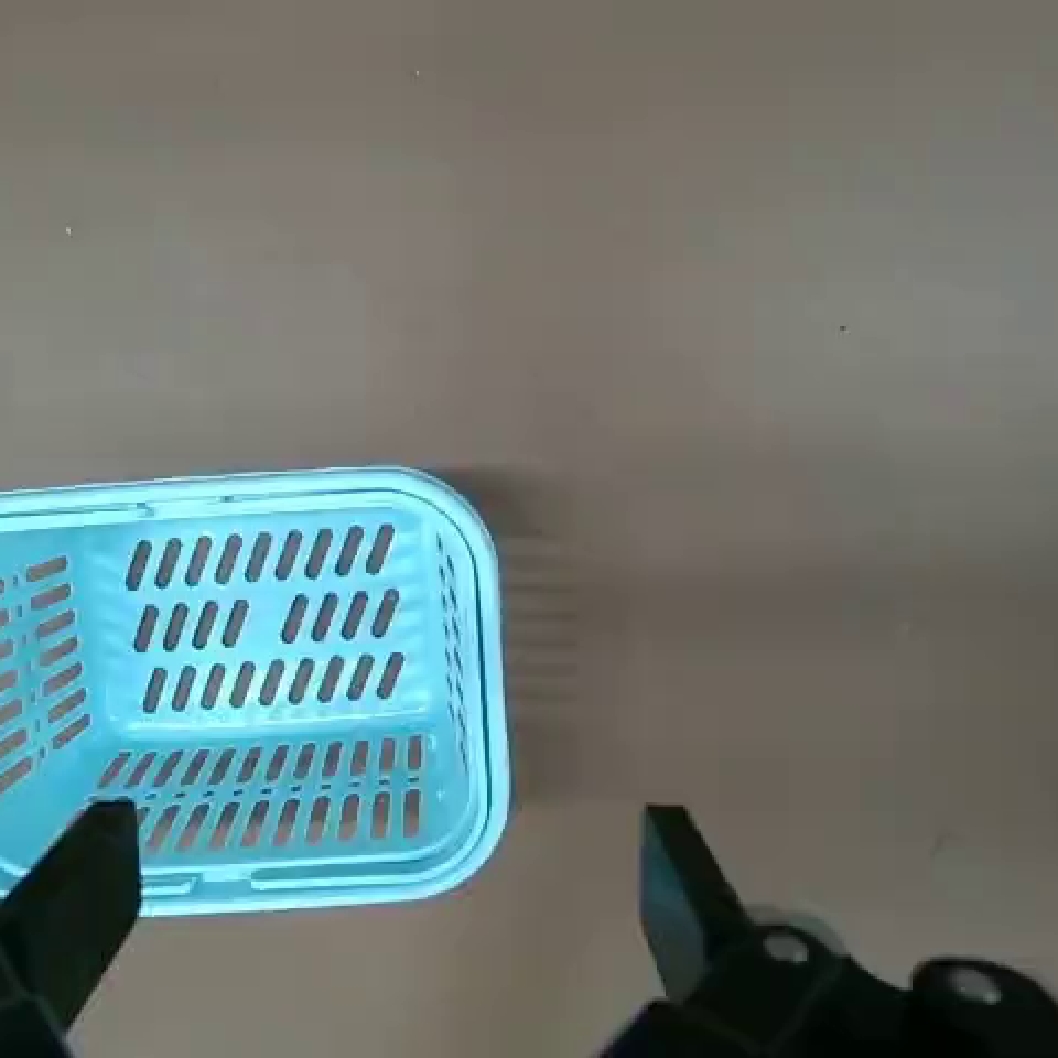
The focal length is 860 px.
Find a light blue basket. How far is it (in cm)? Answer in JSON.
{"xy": [256, 655], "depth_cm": 62.8}
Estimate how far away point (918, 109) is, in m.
0.57
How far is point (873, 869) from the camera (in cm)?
65.6
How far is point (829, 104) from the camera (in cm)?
56.7
